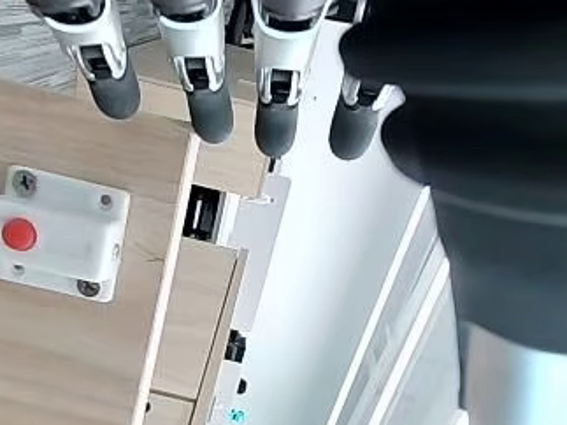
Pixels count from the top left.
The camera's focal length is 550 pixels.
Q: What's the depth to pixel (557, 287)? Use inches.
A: about 2.5 in
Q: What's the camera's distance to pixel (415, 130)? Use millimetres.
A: about 69 mm
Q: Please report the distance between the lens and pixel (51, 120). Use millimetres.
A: about 168 mm
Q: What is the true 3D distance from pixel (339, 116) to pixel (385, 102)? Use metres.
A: about 0.014 m
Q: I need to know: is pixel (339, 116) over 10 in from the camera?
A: no
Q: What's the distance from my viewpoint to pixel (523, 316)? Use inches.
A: about 2.7 in
